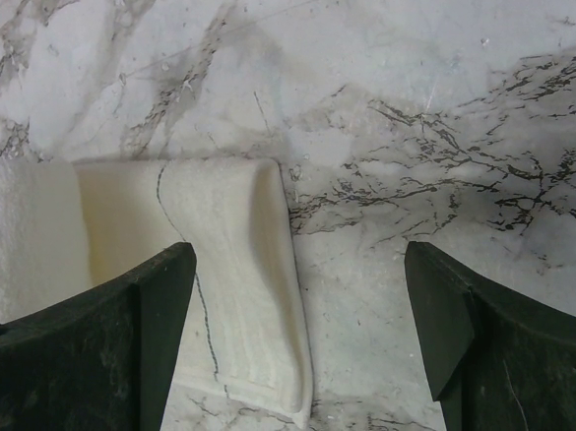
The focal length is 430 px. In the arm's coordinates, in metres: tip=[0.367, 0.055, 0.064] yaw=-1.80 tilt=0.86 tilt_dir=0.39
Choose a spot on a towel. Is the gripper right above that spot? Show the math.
Towel: pixel (208, 204)
Where the gripper would land: (367, 218)
Error right in the picture ≈ -0.070 m
Error up in the picture ≈ 0.003 m
Picture right, in the arm's axes = (cos(yaw), sin(yaw)) = (cos(-1.80), sin(-1.80)) = (-0.227, -0.974)
Picture up, in the arm's axes = (-sin(yaw), cos(yaw)) = (0.974, -0.227)
Move = error right * picture right + error up * picture up = -0.070 * (-0.227, -0.974) + 0.003 * (0.974, -0.227) = (0.019, 0.067) m
New position = tip + move = (0.367, 0.055) + (0.019, 0.067) = (0.386, 0.122) m
Length of the move = sqrt(0.019^2 + 0.067^2) = 0.070 m
Lined up (within 0.02 m)? 0.070 >= 0.02, so no
